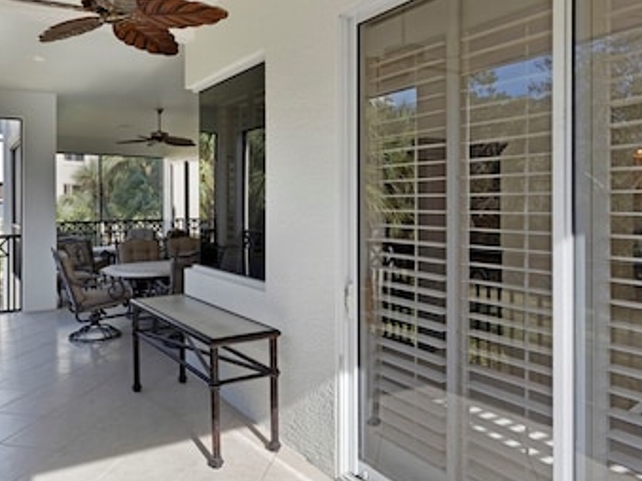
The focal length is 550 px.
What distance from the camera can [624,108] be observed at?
161 cm

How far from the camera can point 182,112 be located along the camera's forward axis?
819 centimetres

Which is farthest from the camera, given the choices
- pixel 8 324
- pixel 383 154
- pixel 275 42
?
pixel 8 324

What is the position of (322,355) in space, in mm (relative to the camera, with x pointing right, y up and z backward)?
(-5, -549, -2768)

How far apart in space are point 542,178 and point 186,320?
2160mm

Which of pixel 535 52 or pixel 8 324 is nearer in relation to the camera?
pixel 535 52

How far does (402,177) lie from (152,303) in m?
2.13

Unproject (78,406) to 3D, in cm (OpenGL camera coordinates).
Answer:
(-161, -108, -359)

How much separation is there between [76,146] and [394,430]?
9.33m

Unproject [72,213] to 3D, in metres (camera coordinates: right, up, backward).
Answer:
(-6.90, 0.77, -14.61)

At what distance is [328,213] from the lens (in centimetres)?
267

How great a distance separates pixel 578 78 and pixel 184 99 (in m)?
6.08

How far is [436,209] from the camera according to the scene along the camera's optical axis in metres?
2.22

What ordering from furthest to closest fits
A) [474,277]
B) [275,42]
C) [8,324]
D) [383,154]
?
1. [8,324]
2. [275,42]
3. [383,154]
4. [474,277]

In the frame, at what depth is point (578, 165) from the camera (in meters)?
1.71

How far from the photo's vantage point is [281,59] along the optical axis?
117 inches

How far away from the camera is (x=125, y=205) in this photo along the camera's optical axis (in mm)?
14230

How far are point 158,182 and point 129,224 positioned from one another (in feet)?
10.1

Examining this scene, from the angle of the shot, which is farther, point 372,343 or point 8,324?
point 8,324

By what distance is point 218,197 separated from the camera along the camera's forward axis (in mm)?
3967

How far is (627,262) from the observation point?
164 cm

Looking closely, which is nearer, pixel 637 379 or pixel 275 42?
pixel 637 379

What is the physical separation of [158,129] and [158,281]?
10.9ft
